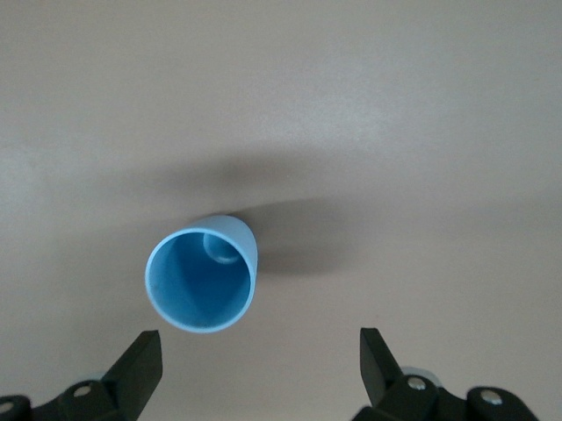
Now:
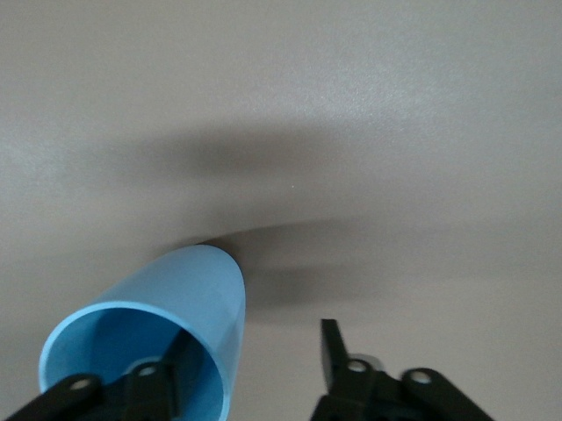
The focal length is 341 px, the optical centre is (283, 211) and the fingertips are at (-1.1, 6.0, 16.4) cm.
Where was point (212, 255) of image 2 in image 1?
[235, 220]
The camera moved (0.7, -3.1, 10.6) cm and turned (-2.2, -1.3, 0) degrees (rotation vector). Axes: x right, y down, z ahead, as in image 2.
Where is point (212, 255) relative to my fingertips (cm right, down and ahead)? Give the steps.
Same point in image 1: (235, 220)
Lens distortion: small
With the camera's turn undone = (235, 220) rotated by (2.2, 1.3, 0) degrees = (243, 207)
Shift in y = 207 − 255 = -48 px
Pixels from centre = 207 − 211 = -4 px
Depth = (focal length × move down − pixels from centre × move ahead) ÷ shift = (341 × (-3.1) − (-4) × 10.6) ÷ (-48) = (-1057.1 − (-42.4)) ÷ (-48) = -1014.7 ÷ (-48) = 21.1 cm
Right of the camera = (x − centre x) × depth ÷ focal length = (212 − 283) × 21.1 ÷ 341 = -4.4 cm
Down from the camera = (y − centre y) × depth ÷ focal length = (255 − 211) × 21.1 ÷ 341 = 2.7 cm
From the fingertips = (right, down, depth) − fingertips = (-4.4, 2.7, 21.1) − (-1.1, 6.0, 16.4) = (-3.3, -3.3, 4.7) cm
If I closed now, would that point be between the fingertips? no
